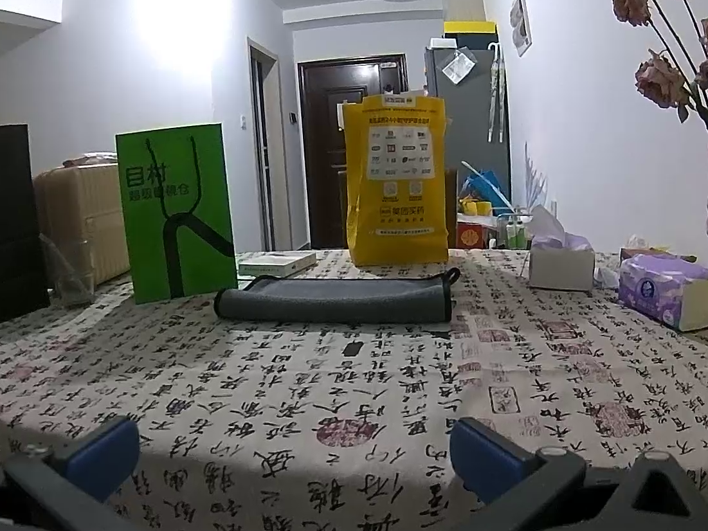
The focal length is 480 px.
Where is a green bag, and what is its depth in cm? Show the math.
Pixel: (172, 170)
Edge pixels: (124, 218), (229, 207)
Span in the image = sqrt((229 - 124)^2 + (218 - 207)^2) = 106 px
True span ≈ 17.0 cm
Distance from the camera = focal length * true span / span in the image = 480 * 17.0 / 106 = 77.0 cm
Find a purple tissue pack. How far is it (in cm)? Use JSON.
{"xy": [679, 292], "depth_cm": 42.8}
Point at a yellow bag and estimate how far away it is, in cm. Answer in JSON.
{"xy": [393, 133], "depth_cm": 78.0}
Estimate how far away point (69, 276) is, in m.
0.758
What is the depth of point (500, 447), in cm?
10.3
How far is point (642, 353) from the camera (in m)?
0.401
